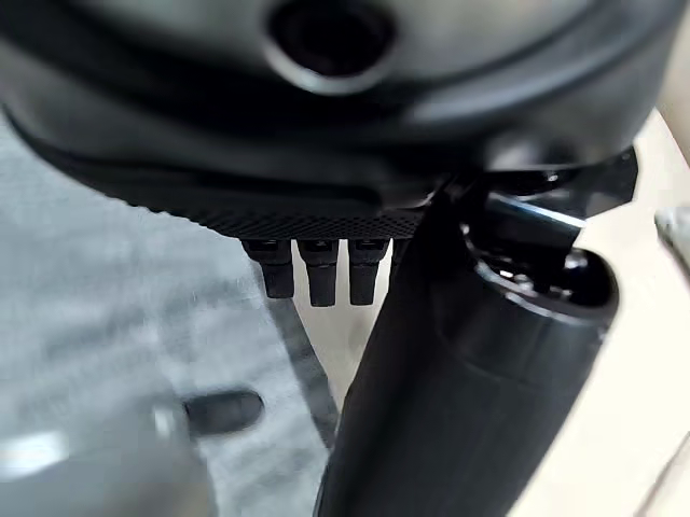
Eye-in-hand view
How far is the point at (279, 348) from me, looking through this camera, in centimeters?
59.4 centimeters.
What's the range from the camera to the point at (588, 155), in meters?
0.056 meters.
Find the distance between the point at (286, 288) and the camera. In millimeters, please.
174 millimeters.
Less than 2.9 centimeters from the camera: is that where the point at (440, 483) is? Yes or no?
No.
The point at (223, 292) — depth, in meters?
0.584 meters.
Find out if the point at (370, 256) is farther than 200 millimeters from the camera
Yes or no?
No.
